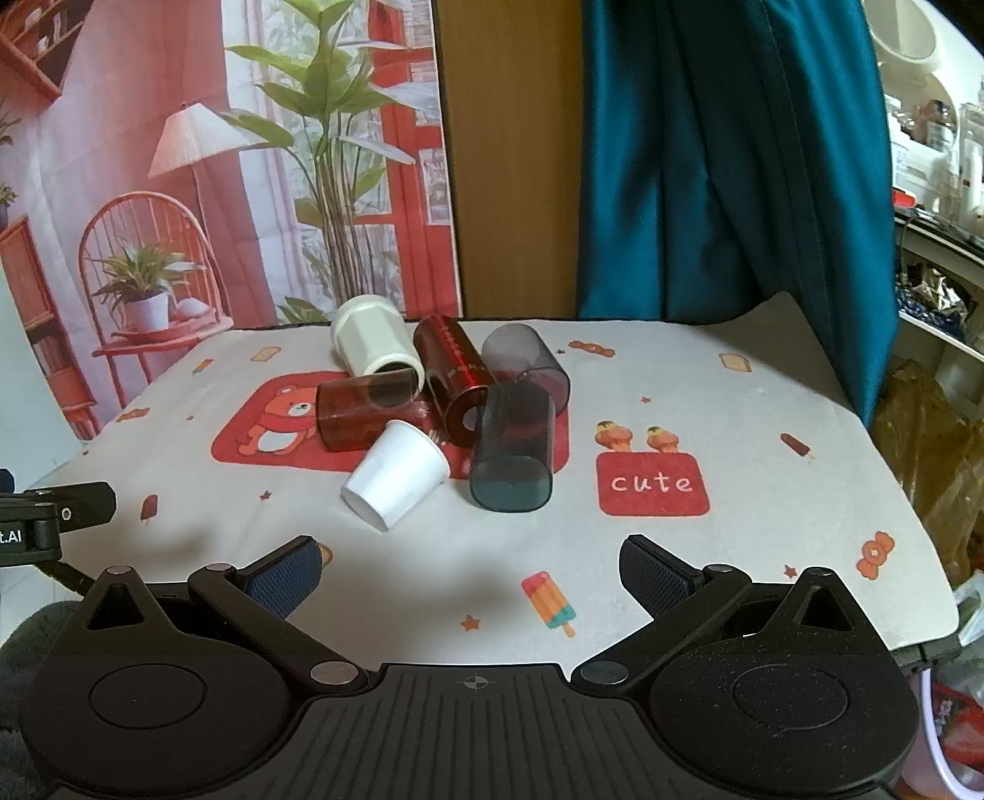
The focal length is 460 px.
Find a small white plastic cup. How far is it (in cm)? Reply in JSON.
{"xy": [404, 465], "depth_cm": 33.1}
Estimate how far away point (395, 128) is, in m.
0.67
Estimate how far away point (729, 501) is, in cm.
33.2
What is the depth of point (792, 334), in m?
0.49
